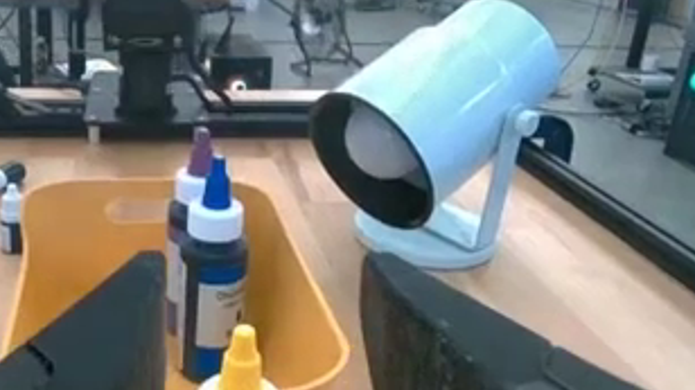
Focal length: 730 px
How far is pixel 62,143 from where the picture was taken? ~28.0 inches
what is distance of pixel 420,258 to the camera ~21.2 inches
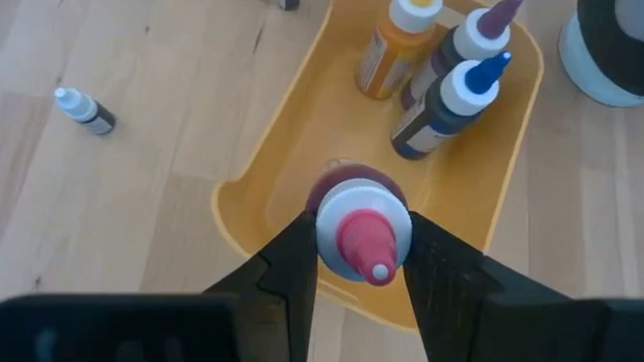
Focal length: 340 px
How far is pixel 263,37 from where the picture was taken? ~11.1 inches
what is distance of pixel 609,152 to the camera ~11.6 inches
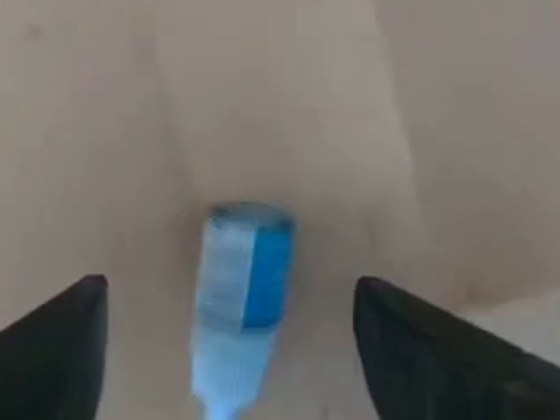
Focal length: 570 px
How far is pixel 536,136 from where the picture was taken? ~5.2 inches
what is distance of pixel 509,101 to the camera ~5.1 inches
